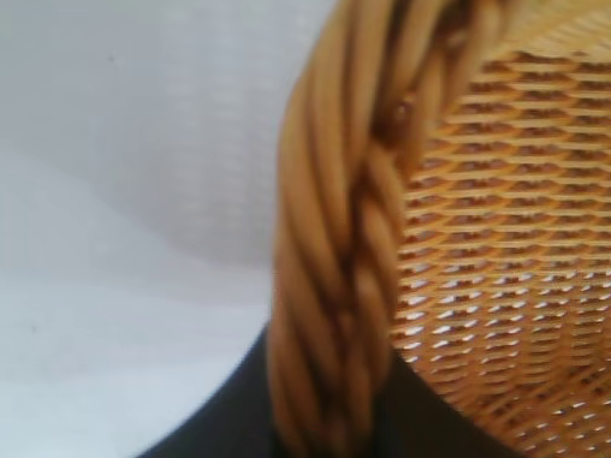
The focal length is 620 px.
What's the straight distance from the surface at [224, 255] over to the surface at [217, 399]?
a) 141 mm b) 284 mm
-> a)
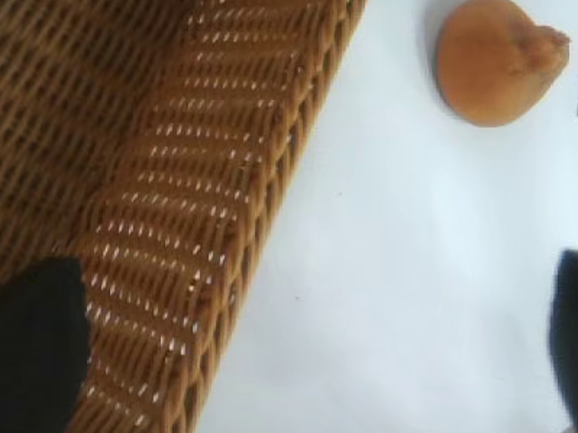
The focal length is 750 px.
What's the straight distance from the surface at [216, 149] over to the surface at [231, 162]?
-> 12 mm.
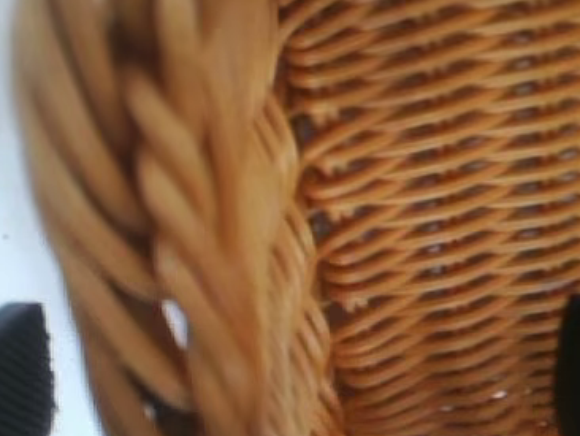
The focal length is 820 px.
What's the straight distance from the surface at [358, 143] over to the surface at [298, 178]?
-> 14 mm.
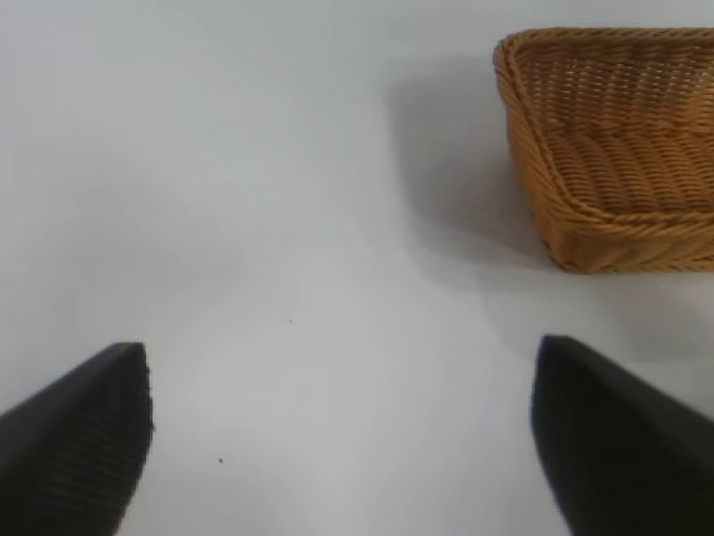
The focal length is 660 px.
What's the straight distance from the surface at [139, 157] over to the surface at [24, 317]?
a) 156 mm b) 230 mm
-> a)
